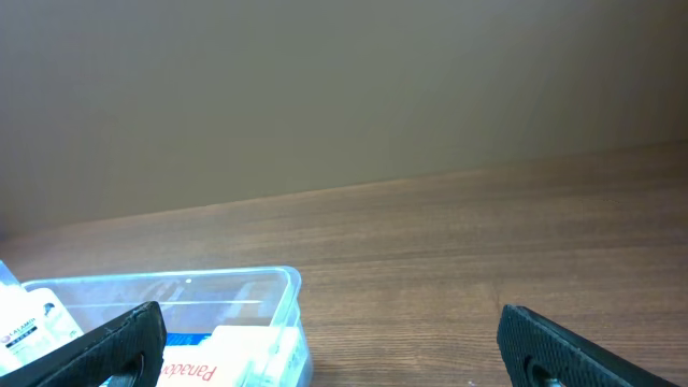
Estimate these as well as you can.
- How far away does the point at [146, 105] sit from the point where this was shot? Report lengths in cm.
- Depth: 62.0 cm.
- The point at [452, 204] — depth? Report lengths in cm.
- Somewhere near 50.7 cm.
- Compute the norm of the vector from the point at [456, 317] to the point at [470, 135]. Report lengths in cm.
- I get 34.2 cm.
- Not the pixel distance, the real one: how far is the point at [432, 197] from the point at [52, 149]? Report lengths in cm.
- 73.9 cm or so.
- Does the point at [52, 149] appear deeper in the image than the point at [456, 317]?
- Yes
